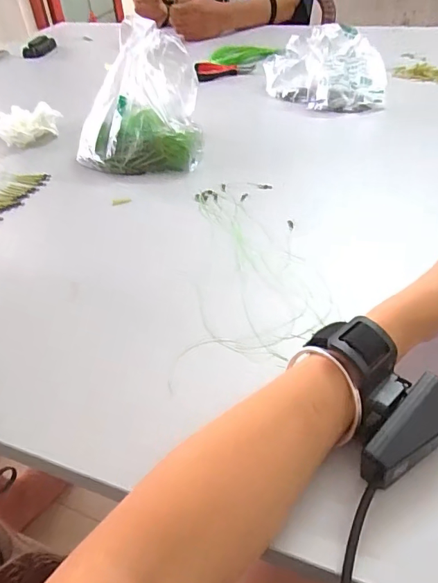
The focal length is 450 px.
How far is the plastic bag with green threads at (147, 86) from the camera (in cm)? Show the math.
Edge pixels: (134, 15), (134, 175)
Actual size ~ 21.0 cm
Size in pixels = 175 - 15 = 160 px
Distance from the camera = focal length * actual size / size in pixels = 450 * 21.0 / 160 = 59.1 cm
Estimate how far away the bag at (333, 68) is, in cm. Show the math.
Edge pixels: (263, 68), (385, 68)
Actual size ~ 19.4 cm
Size in pixels = 385 - 263 = 122 px
Distance from the camera = focal length * actual size / size in pixels = 450 * 19.4 / 122 = 71.6 cm
